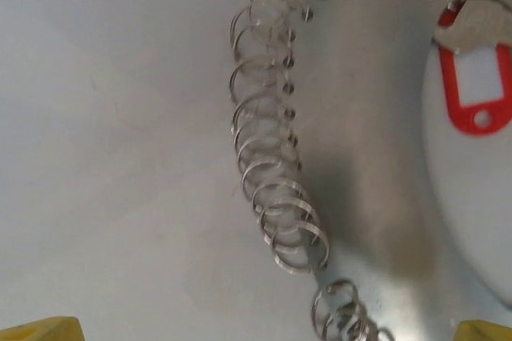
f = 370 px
How far in front of the tool tip does the red plastic tag at 476,72 sit along the tool axis, ignoring sideways offset, in m? 0.071m.
I need to line up with the red plastic tag at 476,72. How far sideways, in m? Right by 0.075m.
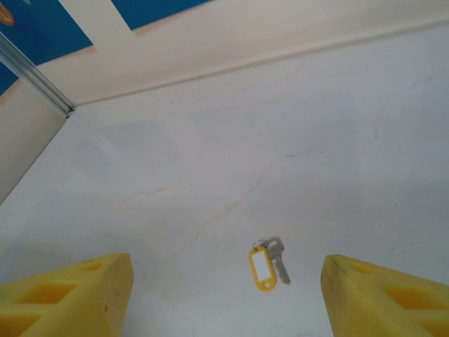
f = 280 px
How far in front of the tool tip does the yellow tag at 266,264 sit along the tool axis, ignoring sideways offset, in m? 0.148m.
I need to line up with the yellow tag at 266,264. How far sideways, in m? Right by 0.044m.
